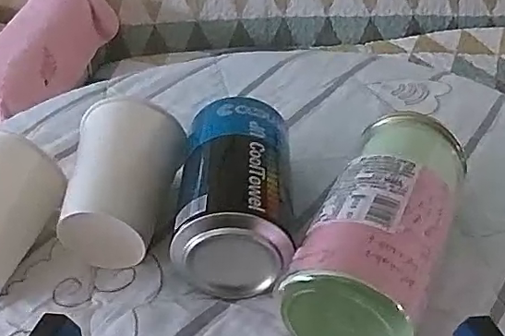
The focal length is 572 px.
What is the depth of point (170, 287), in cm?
31.1
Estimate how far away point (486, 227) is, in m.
0.321
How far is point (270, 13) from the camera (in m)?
1.336
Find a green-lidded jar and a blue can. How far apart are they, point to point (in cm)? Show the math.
Green-lidded jar: pixel (369, 245), depth: about 23.9 cm
Blue can: pixel (235, 202), depth: about 27.8 cm
Difference across the image: about 6.1 cm
Depth difference = 27.8 - 23.9 = 3.9 cm
Distance = sqrt(difference across the image^2 + depth difference^2) = sqrt(6.1^2 + 3.9^2) = 7.2 cm
